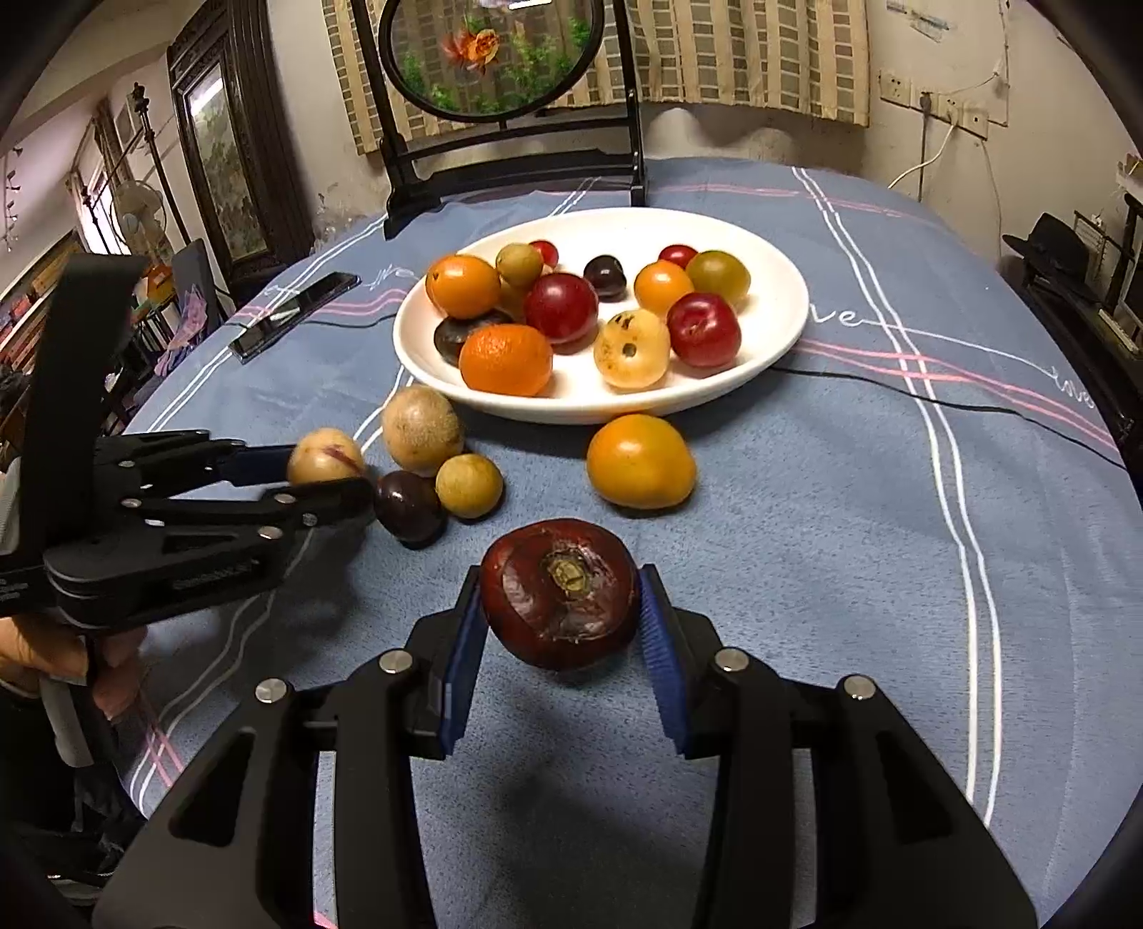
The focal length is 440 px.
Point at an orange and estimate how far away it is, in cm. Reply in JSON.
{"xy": [501, 359], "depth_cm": 19.1}
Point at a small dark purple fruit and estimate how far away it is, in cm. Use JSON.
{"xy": [406, 504], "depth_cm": 16.4}
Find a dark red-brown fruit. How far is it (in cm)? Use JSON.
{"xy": [557, 582], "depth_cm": 10.6}
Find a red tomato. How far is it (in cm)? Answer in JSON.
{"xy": [704, 327], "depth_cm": 19.0}
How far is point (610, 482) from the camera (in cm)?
16.2
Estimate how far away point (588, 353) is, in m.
0.240
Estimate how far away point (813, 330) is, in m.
0.232
